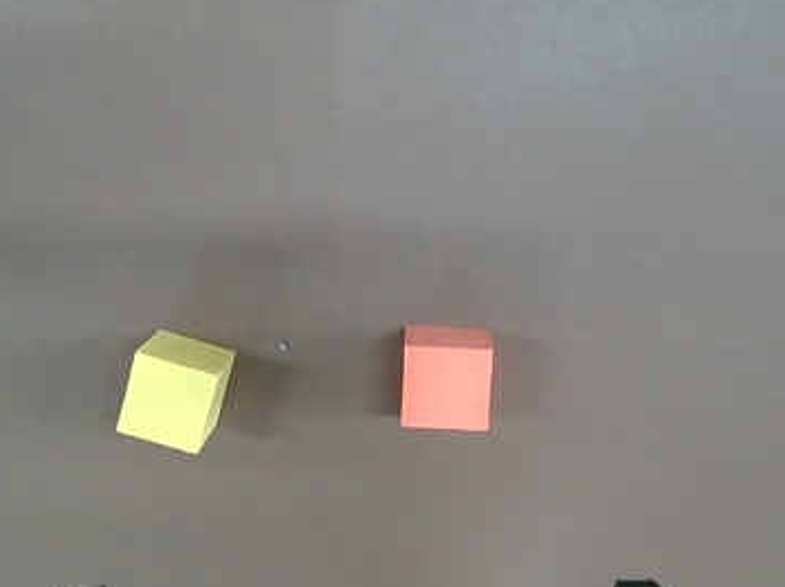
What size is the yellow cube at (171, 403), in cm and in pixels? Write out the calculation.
Physical span: about 7.8 cm
Edge pixels: (160, 442), (190, 338)
Span in pixels = sqrt((190 - 160)^2 + (442 - 338)^2) = 108 px
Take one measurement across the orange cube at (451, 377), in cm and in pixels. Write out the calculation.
Physical span: about 6.1 cm
Edge pixels: (403, 375), (491, 380)
Span in pixels = sqrt((491 - 403)^2 + (380 - 375)^2) = 88 px
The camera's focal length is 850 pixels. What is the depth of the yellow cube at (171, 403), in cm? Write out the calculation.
Distance = focal length * physical span / span in pixels = 850 * 7.8 / 108 = 61.4 cm
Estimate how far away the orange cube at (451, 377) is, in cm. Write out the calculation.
Distance = focal length * physical span / span in pixels = 850 * 6.1 / 88 = 58.9 cm
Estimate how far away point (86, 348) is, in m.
0.65
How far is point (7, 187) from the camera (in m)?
0.62
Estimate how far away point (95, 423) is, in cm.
66.2
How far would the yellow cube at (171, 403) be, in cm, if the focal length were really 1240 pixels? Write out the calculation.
Distance = focal length * physical span / span in pixels = 1240 * 7.8 / 108 = 89.6 cm
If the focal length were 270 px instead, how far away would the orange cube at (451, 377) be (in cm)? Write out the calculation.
Distance = focal length * physical span / span in pixels = 270 * 6.1 / 88 = 18.7 cm
